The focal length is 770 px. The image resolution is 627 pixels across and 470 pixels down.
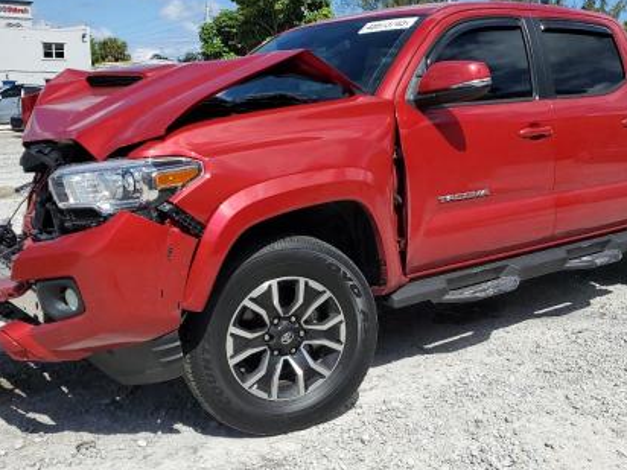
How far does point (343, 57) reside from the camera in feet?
13.5

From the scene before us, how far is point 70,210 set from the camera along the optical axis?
2968 millimetres

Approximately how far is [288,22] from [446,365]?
36.3 metres

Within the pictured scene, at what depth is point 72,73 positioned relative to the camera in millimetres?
3887

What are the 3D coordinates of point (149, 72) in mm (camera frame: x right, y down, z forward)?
(-783, -781, 3710)

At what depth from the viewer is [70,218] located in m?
2.99

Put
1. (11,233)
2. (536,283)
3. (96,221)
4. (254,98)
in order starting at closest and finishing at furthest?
(96,221) → (254,98) → (11,233) → (536,283)

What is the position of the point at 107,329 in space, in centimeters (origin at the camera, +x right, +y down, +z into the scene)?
(-77, 35, 291)

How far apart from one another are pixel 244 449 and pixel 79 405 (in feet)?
3.20

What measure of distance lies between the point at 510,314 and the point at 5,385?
3.08 metres

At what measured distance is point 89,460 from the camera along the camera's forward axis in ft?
10.6

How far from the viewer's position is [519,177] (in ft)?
13.6

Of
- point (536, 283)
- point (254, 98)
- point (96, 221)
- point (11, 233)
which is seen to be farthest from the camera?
point (536, 283)

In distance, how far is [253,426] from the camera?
10.7ft

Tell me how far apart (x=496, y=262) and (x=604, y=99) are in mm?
1358

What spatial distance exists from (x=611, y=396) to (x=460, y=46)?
1951mm

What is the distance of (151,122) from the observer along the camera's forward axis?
9.95 ft

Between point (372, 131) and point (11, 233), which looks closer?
point (372, 131)

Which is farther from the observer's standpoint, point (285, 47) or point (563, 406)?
point (285, 47)

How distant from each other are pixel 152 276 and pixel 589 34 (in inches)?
134

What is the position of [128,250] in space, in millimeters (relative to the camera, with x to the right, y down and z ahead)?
(-677, 55, 2848)

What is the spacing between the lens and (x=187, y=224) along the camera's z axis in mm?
2944

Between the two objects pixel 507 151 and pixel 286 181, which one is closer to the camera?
pixel 286 181
